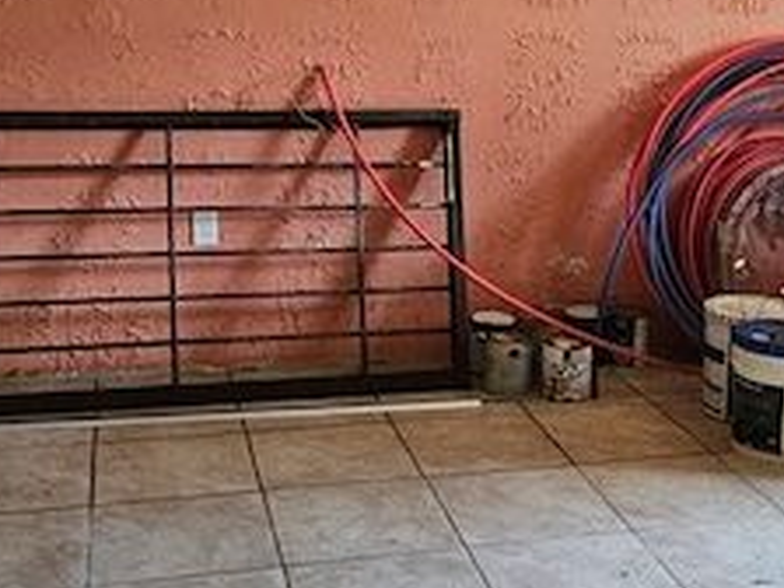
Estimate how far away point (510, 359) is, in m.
4.40
